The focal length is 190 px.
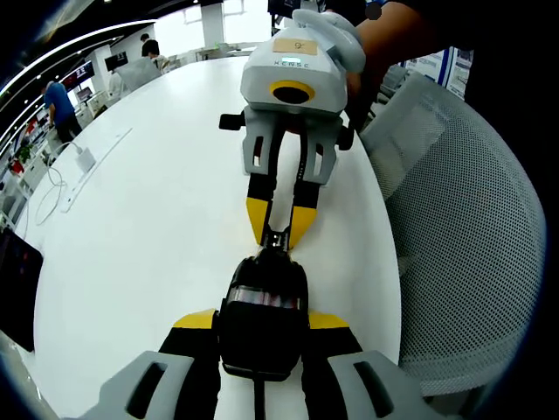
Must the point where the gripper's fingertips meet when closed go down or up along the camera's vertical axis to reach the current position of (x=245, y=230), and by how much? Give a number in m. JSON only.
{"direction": "up", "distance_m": 0.048}

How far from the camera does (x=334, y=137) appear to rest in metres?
0.14

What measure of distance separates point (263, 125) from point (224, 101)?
14.69 inches

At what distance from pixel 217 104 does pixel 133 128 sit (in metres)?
0.26

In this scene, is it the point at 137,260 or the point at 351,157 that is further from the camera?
the point at 351,157

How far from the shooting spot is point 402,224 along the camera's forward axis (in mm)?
215

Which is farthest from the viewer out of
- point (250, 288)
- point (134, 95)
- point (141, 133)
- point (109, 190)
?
point (134, 95)

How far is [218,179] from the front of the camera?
24.4 cm

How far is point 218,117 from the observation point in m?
0.35

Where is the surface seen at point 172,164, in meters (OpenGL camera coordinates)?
(-0.158, 0.092, -0.267)

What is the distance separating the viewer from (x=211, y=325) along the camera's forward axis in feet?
0.27

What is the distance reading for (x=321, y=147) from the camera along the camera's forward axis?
0.15 meters

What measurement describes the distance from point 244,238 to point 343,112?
41.2cm

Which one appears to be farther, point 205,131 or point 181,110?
point 181,110

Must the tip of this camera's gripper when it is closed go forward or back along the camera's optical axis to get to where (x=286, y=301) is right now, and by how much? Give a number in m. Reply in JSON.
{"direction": "back", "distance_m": 0.035}

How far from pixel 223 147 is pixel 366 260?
0.27 meters

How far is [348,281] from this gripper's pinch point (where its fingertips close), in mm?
93

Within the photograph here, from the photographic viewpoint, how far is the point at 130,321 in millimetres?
137

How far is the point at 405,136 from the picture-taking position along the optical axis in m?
0.23

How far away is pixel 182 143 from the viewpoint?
0.30m

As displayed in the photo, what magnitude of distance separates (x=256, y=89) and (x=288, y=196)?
14.5 cm

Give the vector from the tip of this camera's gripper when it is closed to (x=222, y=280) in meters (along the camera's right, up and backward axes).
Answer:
(-0.048, 0.001, -0.055)

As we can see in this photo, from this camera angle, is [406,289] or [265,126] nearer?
[265,126]

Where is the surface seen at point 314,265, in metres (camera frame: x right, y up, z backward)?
(0.046, -0.044, -0.179)

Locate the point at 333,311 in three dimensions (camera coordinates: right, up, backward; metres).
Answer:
(0.061, -0.085, -0.153)

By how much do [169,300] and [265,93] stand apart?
7.74 inches

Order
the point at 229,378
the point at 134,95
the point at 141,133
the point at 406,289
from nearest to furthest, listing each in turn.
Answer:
the point at 229,378
the point at 406,289
the point at 141,133
the point at 134,95
